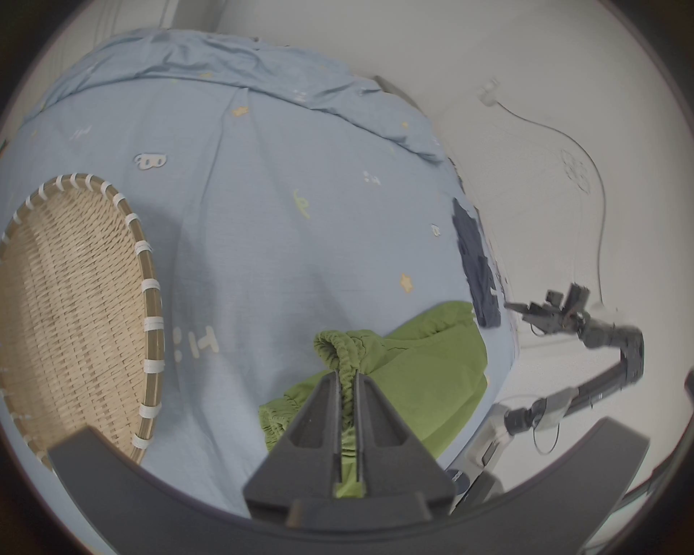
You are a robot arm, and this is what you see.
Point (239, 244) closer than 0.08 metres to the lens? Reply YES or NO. NO
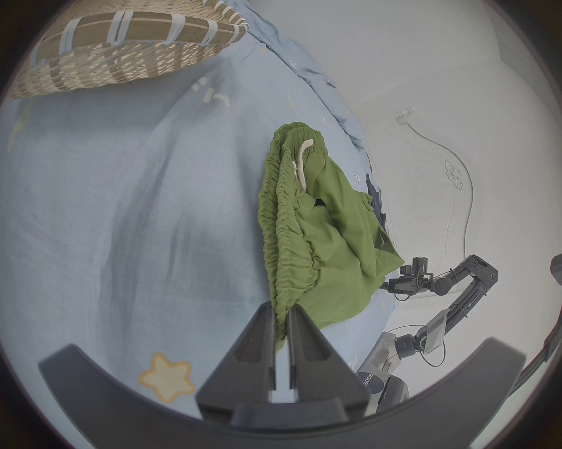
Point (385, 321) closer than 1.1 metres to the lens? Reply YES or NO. YES
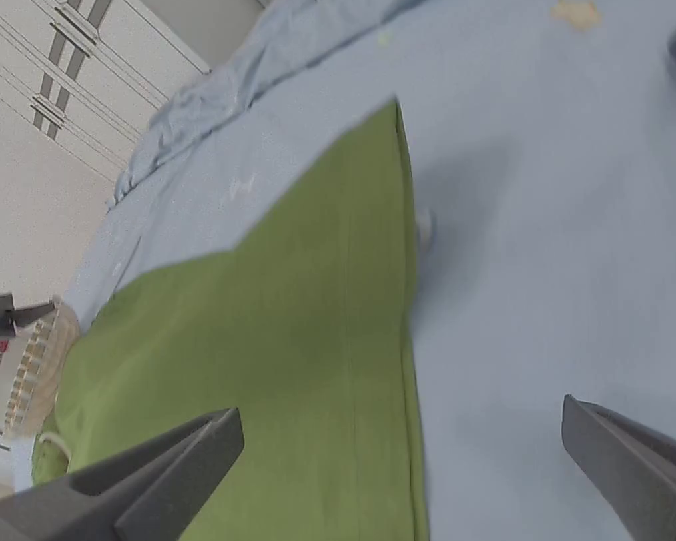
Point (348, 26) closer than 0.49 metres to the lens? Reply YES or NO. YES
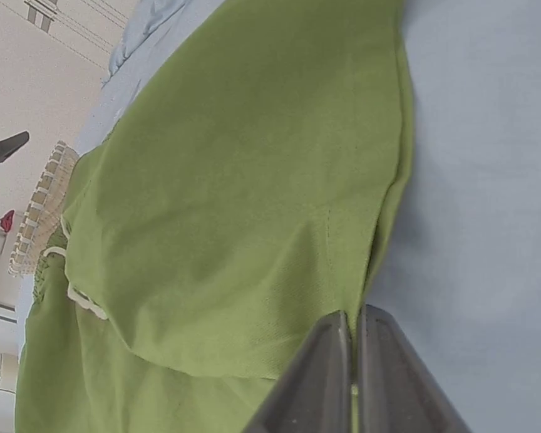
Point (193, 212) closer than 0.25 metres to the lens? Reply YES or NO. YES
